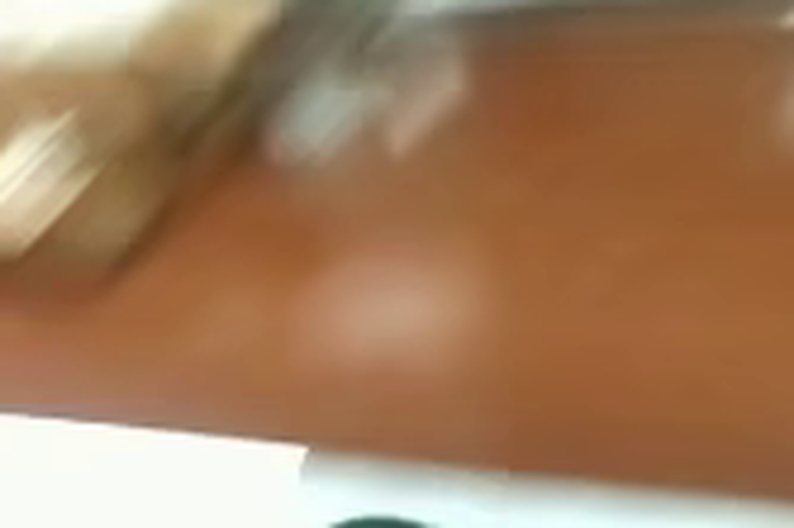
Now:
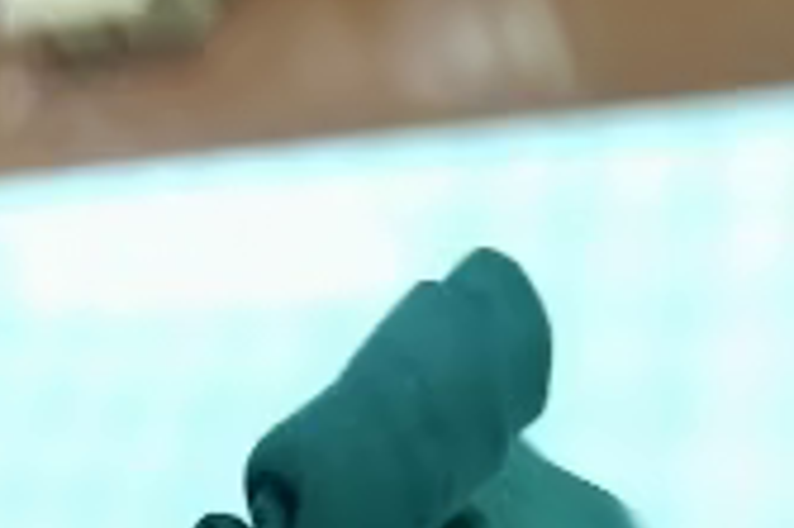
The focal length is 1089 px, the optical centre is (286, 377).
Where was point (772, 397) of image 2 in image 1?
out of view
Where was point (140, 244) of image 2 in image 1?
out of view
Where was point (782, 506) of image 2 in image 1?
out of view
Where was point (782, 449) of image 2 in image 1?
out of view
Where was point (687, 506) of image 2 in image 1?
out of view
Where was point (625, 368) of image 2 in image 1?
out of view
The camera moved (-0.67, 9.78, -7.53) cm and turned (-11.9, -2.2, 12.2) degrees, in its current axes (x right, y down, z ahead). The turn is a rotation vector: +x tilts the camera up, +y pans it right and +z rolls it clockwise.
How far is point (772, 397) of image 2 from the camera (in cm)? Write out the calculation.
Match in image 1: out of view, so can't triangulate
Estimated depth ≈ 59.1 cm
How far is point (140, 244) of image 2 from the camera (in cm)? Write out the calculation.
Match in image 1: out of view, so can't triangulate
Estimated depth ≈ 86.4 cm
